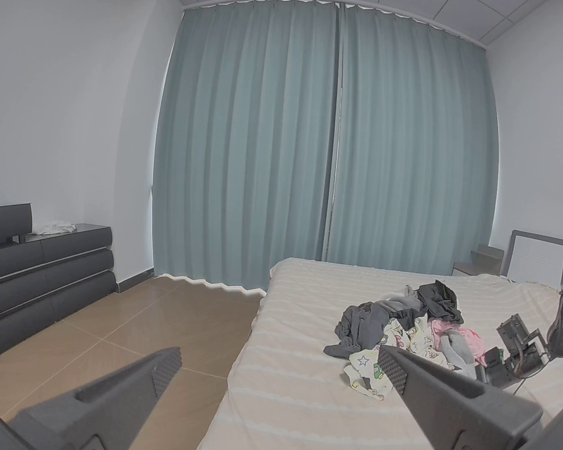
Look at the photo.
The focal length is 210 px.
Q: How far does the spot at pixel (272, 114) lie from the point of view of this shot?
A: ~5.5 feet
Q: How far does the spot at pixel (207, 223) lie from the point of view of this shot?
A: ~5.9 feet
Q: How far does the spot at pixel (155, 156) lie from the point of view of this shot?
A: ~5.8 feet
Q: How far does the spot at pixel (282, 206) lie from the point of view of this shot?
A: ~5.7 feet
